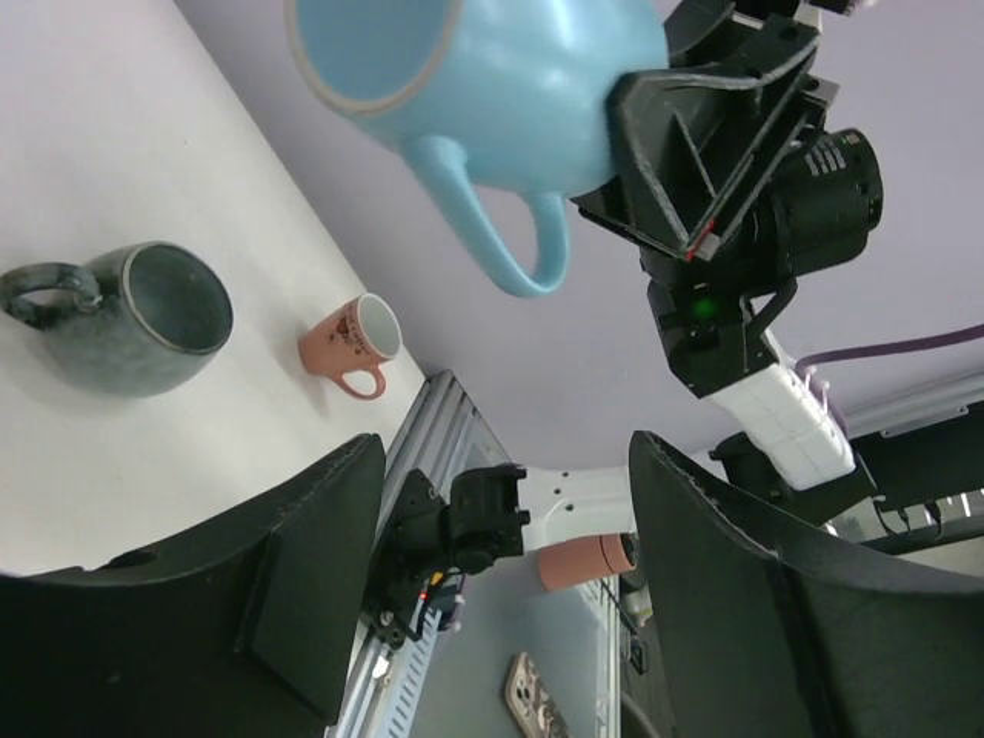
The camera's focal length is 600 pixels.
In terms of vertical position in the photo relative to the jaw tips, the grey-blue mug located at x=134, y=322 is further up.
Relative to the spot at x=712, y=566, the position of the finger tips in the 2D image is higher.
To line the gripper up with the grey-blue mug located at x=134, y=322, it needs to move 8.7 in left.
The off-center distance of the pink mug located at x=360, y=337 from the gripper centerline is 5.3 in left.
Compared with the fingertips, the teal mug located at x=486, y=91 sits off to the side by 0.2 in left.
